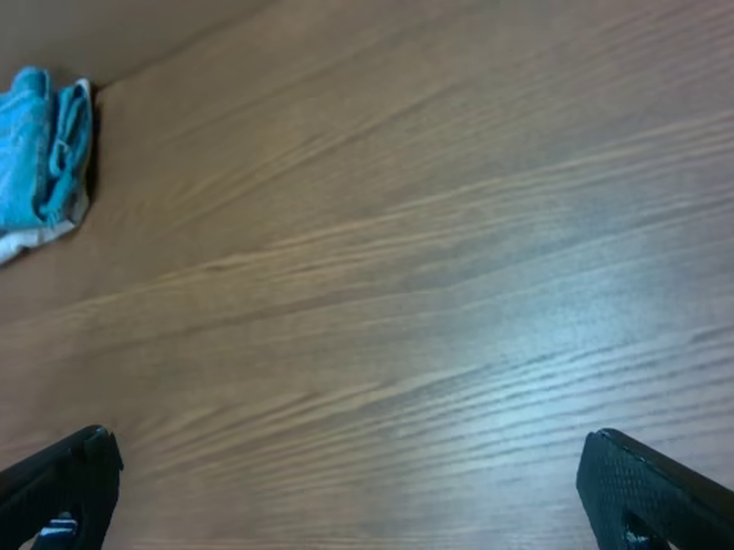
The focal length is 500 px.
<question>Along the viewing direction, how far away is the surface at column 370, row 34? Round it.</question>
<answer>About 57cm</answer>
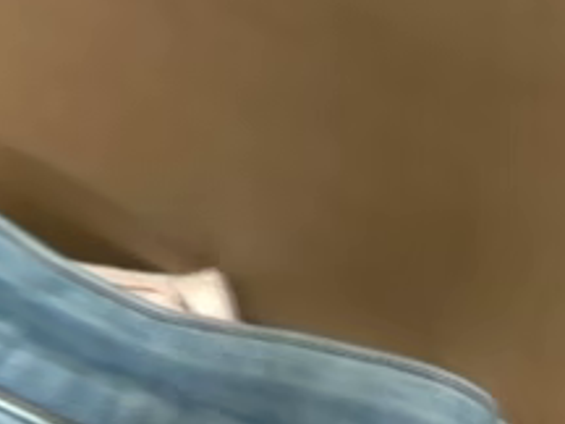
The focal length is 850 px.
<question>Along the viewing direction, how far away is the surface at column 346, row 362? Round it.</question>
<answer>About 19cm</answer>
